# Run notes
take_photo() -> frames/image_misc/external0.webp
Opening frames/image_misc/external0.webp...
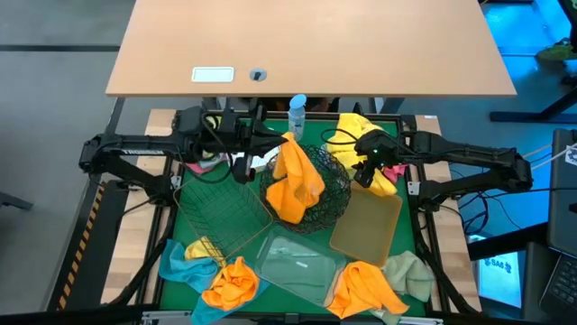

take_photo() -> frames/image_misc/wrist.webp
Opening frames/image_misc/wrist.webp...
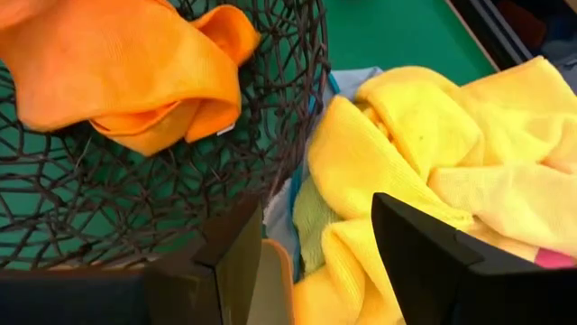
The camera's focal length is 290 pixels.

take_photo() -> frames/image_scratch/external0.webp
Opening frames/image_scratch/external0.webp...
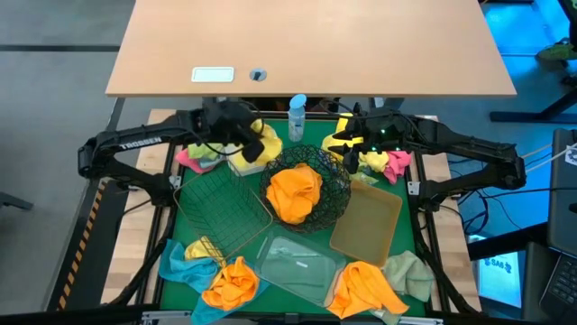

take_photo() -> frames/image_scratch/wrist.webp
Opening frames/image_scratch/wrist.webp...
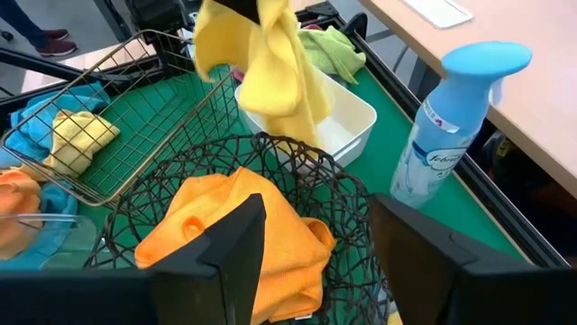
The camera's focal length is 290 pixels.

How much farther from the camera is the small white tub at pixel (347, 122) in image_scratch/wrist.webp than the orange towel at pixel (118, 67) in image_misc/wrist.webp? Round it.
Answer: 24 cm
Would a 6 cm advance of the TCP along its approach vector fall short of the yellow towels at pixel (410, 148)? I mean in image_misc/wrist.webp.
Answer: Yes
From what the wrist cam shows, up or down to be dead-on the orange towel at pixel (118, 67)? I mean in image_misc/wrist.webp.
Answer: Up
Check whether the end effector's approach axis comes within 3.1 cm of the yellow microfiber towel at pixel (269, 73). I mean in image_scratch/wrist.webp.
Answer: No
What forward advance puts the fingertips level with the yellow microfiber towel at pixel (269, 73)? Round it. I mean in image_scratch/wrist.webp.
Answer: 18 cm
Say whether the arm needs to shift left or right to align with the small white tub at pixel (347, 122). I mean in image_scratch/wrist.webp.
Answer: Right
